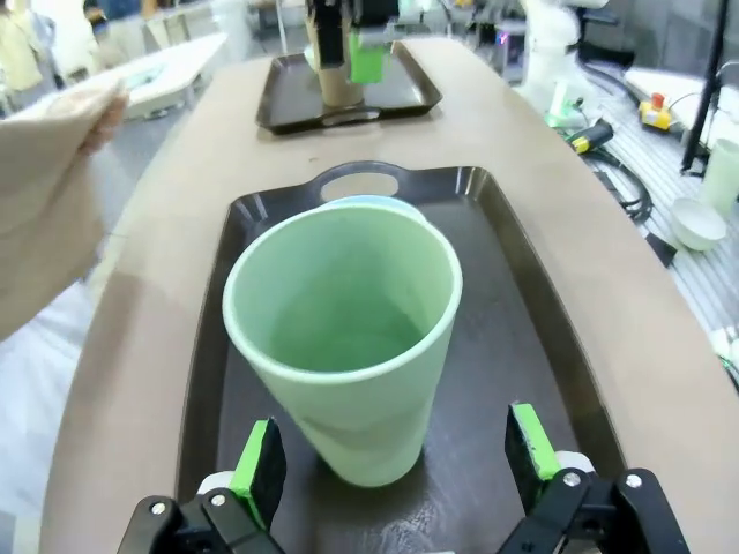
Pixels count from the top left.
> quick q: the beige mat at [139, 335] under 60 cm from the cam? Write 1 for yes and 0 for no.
1
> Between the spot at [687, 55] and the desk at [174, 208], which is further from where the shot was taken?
The spot at [687, 55].
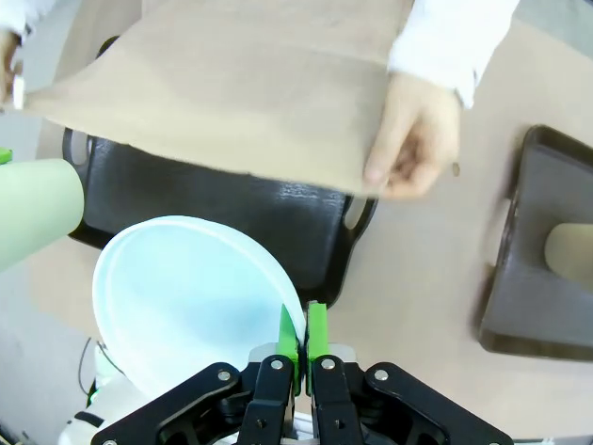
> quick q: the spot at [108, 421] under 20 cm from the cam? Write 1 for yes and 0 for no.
0
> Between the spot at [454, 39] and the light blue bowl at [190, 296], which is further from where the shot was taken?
The spot at [454, 39].
